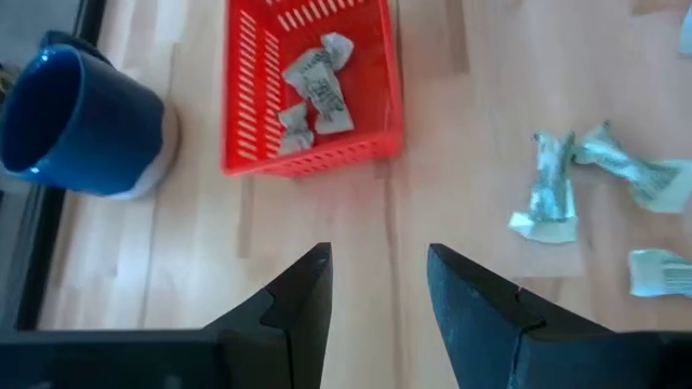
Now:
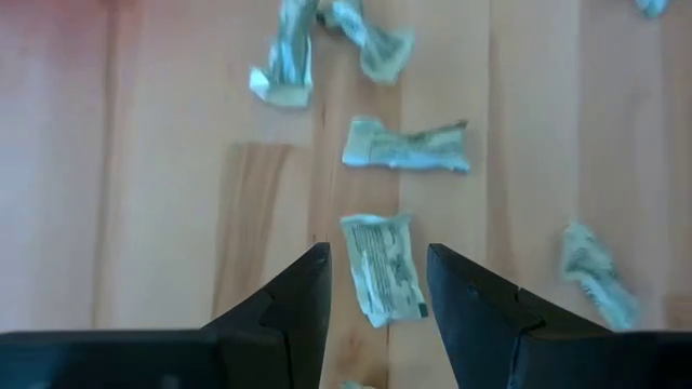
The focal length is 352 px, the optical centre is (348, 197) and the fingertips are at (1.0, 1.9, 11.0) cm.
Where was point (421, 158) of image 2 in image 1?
out of view
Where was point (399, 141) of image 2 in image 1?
out of view
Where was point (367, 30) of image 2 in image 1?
[633, 165]
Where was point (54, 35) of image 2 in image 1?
[348, 204]
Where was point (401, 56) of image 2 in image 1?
[685, 183]
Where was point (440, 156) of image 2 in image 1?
out of view
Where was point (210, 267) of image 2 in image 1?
out of view
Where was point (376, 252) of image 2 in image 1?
out of view
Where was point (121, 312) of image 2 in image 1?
out of view
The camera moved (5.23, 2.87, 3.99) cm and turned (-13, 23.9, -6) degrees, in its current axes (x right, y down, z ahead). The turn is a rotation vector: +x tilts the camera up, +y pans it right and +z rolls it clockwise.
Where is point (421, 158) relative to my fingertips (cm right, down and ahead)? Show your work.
In image 1: out of view, so can't triangulate
Depth ≈ 16.3 cm
Right of the camera = (x - centre x) * depth / focal length = (421 - 348) * 16.3 / 352 = 3.4 cm
Down from the camera = (y - centre y) * depth / focal length = (158 - 197) * 16.3 / 352 = -1.8 cm
From the fingertips = (right, down, depth) - fingertips = (3.4, -1.8, 16.3) - (1.0, 1.9, 11.0) = (2.4, -3.7, 5.3) cm
Between the fingers? no
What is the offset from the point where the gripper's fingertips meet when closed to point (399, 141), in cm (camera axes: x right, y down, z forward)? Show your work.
In image 1: out of view, so can't triangulate
Depth ≈ 16.2 cm
Right of the camera = (x - centre x) * depth / focal length = (399 - 348) * 16.2 / 352 = 2.3 cm
Down from the camera = (y - centre y) * depth / focal length = (141 - 197) * 16.2 / 352 = -2.6 cm
From the fingertips = (right, down, depth) - fingertips = (2.3, -2.6, 16.2) - (1.0, 1.9, 11.0) = (1.3, -4.5, 5.2) cm
Between the fingers? no
